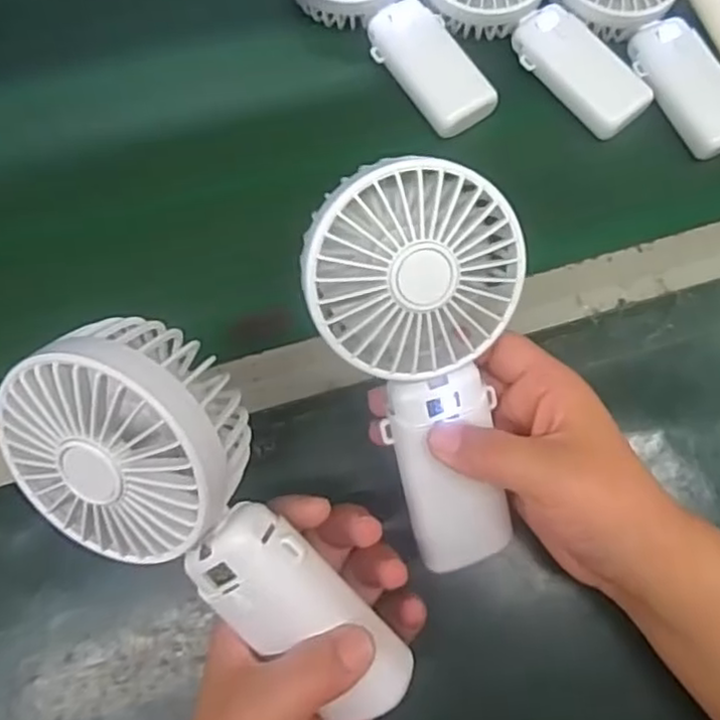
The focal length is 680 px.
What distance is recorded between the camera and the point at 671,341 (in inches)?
14.39

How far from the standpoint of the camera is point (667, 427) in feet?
1.18

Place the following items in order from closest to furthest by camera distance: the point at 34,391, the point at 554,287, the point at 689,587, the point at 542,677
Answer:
the point at 34,391 < the point at 689,587 < the point at 542,677 < the point at 554,287

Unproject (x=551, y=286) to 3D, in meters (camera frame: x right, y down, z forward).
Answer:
(0.112, -0.044, 0.384)

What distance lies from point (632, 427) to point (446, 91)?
0.23 metres

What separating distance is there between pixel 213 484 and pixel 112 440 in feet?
0.12

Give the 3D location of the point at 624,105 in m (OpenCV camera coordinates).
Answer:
(0.164, -0.157, 0.387)

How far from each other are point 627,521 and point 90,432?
0.668 ft

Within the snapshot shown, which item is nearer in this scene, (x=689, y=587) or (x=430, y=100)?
(x=689, y=587)

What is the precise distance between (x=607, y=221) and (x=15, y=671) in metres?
0.40

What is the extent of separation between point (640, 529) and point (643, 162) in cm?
24.5

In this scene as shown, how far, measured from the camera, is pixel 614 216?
423 mm

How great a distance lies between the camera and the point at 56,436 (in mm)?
257

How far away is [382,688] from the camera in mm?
285

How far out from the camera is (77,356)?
243 mm

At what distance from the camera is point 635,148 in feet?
1.34

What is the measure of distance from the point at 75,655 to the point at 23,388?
157 mm

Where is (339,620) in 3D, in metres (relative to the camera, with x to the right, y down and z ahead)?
(-0.006, 0.095, 0.282)

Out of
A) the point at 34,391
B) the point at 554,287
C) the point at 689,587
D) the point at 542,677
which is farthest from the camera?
the point at 554,287

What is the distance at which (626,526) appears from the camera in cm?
27.5

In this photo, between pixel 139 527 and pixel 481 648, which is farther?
pixel 481 648

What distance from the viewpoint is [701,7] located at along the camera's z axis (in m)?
0.40
